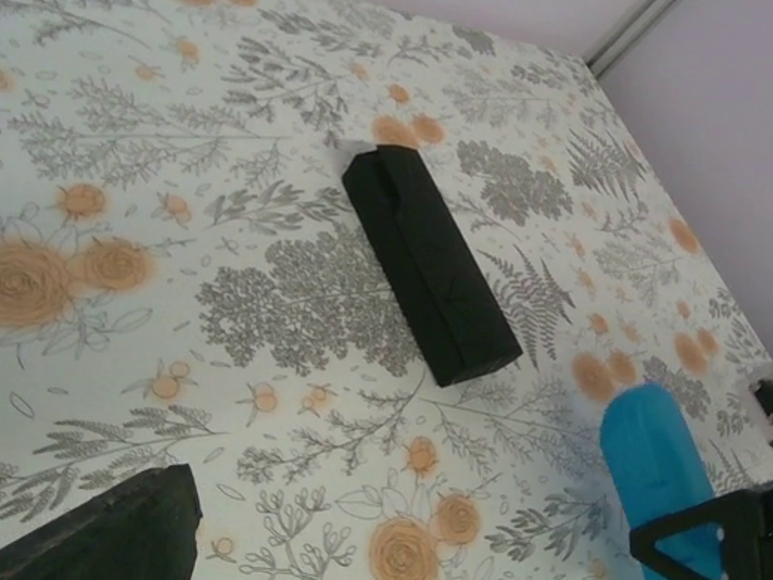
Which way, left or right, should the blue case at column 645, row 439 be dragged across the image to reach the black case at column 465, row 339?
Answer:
left
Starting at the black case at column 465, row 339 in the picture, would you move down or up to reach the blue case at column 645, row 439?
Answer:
down
